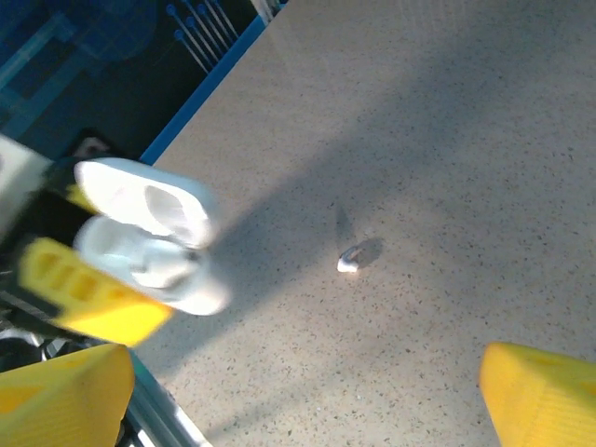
the point at column 346, row 66 ↔ the point at column 108, row 331 distance (cm) ... 56
the point at column 235, row 142 ↔ the point at column 256, row 198 distance (cm) ... 14
the point at column 453, row 423 ↔ the point at column 81, row 200 distance (cm) ... 31
the point at column 256, row 198 camera distance (cm) ... 52
closest between the point at column 108, row 331 and the point at column 235, row 142 ... point at column 108, row 331
farther one between the point at column 81, row 200 and the point at column 453, row 423 ... point at column 453, row 423
farther from viewpoint the point at column 494, row 222 vs the point at column 346, row 66 ... point at column 346, row 66
